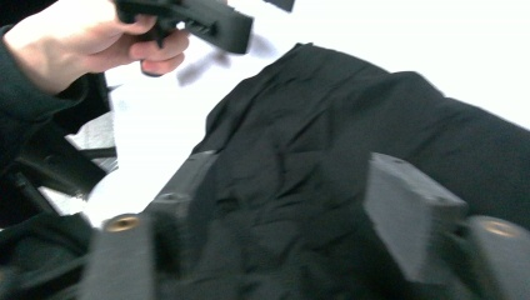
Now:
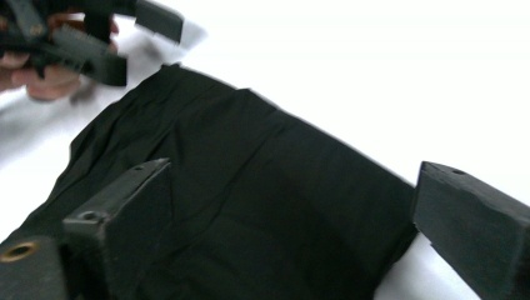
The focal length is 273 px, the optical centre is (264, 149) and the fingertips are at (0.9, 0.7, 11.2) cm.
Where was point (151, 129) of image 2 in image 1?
[297, 107]
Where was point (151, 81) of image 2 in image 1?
[292, 58]
